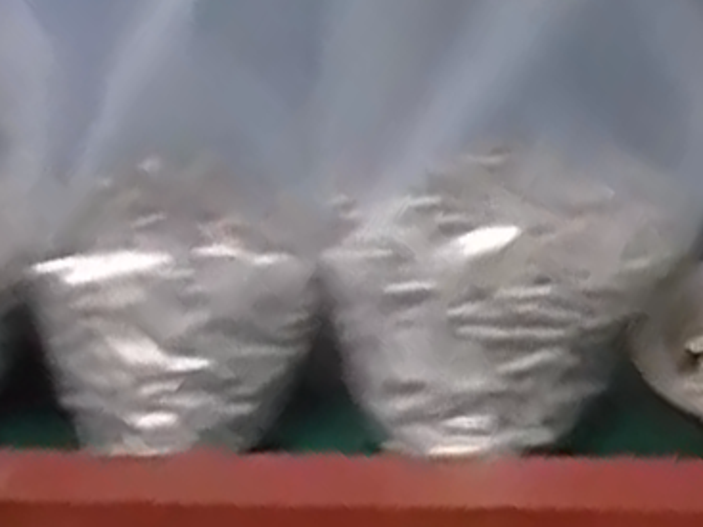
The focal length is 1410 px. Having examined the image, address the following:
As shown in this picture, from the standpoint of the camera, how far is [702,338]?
51.4cm

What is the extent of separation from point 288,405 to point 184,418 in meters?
0.044

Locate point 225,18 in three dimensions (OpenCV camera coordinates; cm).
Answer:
(-4.7, -9.2, 53.4)

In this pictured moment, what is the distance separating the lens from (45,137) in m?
0.525

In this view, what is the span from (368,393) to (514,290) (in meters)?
0.067

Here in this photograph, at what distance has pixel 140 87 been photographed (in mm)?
534

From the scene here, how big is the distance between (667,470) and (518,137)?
123 millimetres

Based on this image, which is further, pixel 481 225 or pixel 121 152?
pixel 121 152

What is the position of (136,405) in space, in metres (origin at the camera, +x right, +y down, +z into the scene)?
(-0.073, 0.049, 0.499)

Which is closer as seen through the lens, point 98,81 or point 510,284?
point 510,284

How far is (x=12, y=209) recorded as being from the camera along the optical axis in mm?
539

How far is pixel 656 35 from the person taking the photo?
47.4cm

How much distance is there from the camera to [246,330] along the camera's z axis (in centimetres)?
50.8

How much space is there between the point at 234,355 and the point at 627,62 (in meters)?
0.172

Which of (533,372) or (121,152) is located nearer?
(533,372)

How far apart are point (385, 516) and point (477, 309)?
2.96 inches

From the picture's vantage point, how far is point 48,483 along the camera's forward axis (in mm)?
478

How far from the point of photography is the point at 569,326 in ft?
1.569

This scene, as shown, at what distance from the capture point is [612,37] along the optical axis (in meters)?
0.471

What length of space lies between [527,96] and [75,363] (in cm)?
18.6

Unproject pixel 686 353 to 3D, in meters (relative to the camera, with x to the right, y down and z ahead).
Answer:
(0.123, 0.033, 0.512)
